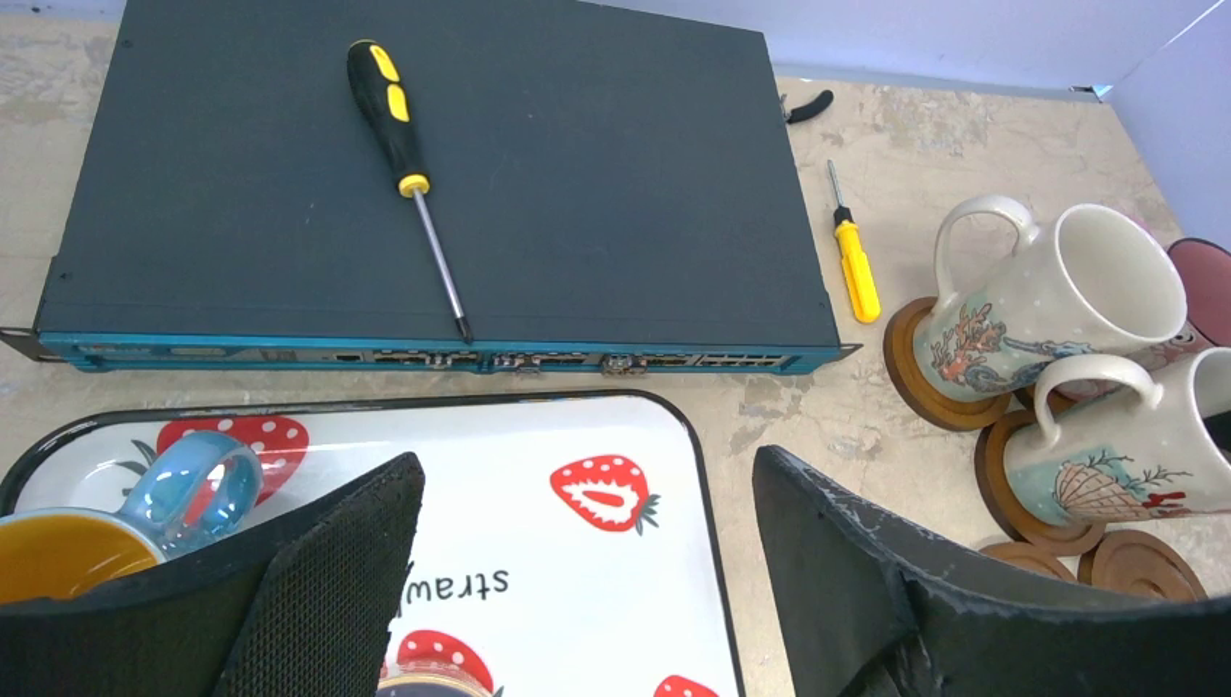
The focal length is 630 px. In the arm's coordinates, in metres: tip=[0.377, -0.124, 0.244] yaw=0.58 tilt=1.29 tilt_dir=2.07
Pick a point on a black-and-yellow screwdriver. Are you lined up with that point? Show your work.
Black-and-yellow screwdriver: at (373, 76)
Going straight down, the gripper lands at: (504, 569)
Error right in the picture ≈ -0.105 m
Error up in the picture ≈ 0.265 m
Picture right, in the arm's axes = (cos(yaw), sin(yaw)) = (cos(0.58), sin(0.58)) = (0.836, 0.548)
Picture up, in the arm's axes = (-sin(yaw), cos(yaw)) = (-0.548, 0.836)
Move = error right × picture right + error up × picture up = -0.105 × (0.836, 0.548) + 0.265 × (-0.548, 0.836) = (-0.233, 0.164) m
Goal = tip + move = (0.377, -0.124) + (-0.233, 0.164) = (0.144, 0.040) m
Distance to move = √((-0.233)² + 0.164²) = 0.285 m
Lined up (within 0.02 m)? 0.285 ≥ 0.02, so no
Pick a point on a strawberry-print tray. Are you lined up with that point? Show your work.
Strawberry-print tray: at (566, 591)
Going straight down, the gripper lands at: (504, 569)
Error right in the picture ≈ 0.036 m
Error up in the picture ≈ -0.011 m
Picture right, in the arm's axes = (cos(yaw), sin(yaw)) = (cos(0.58), sin(0.58)) = (0.836, 0.548)
Picture up, in the arm's axes = (-sin(yaw), cos(yaw)) = (-0.548, 0.836)
Move = error right × picture right + error up × picture up = 0.036 × (0.836, 0.548) + (-0.011) × (-0.548, 0.836) = (0.036, 0.011) m
Goal = tip + move = (0.377, -0.124) + (0.036, 0.011) = (0.413, -0.113) m
Distance to move = √(0.036² + 0.011²) = 0.038 m
Lined up (within 0.02 m)? 0.038 ≥ 0.02, so no
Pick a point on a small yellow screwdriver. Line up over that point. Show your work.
Small yellow screwdriver: at (861, 286)
Going straight down, the gripper lands at: (504, 569)
Error right in the picture ≈ 0.253 m
Error up in the picture ≈ 0.212 m
Picture right, in the arm's axes = (cos(yaw), sin(yaw)) = (cos(0.58), sin(0.58)) = (0.836, 0.548)
Picture up, in the arm's axes = (-sin(yaw), cos(yaw)) = (-0.548, 0.836)
Move = error right × picture right + error up × picture up = 0.253 × (0.836, 0.548) + 0.212 × (-0.548, 0.836) = (0.095, 0.316) m
Goal = tip + move = (0.377, -0.124) + (0.095, 0.316) = (0.472, 0.192) m
Distance to move = √(0.095² + 0.316²) = 0.330 m
Already lined up (within 0.02 m)? 0.330 ≥ 0.02, so no
